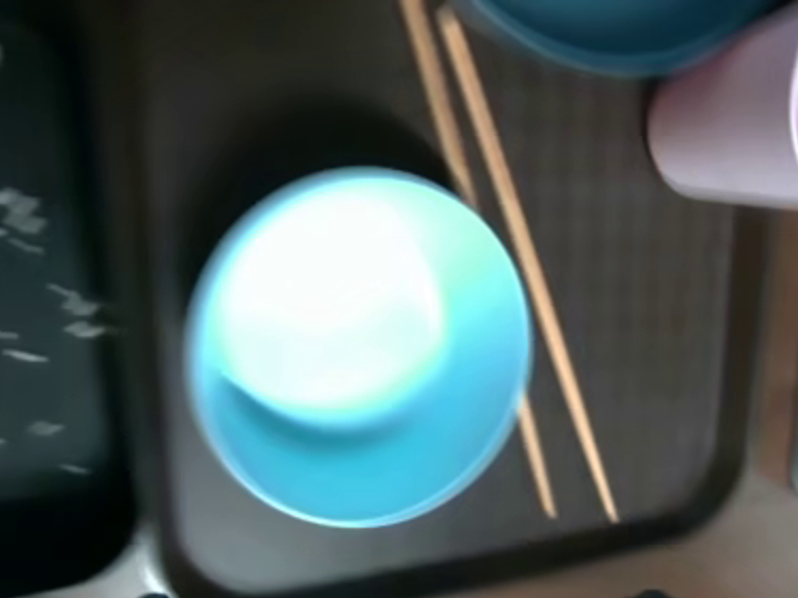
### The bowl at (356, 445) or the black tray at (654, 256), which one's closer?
The bowl

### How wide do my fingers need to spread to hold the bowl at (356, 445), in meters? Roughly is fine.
Approx. 0.12 m

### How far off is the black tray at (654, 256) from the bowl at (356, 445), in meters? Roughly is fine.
Approx. 0.17 m

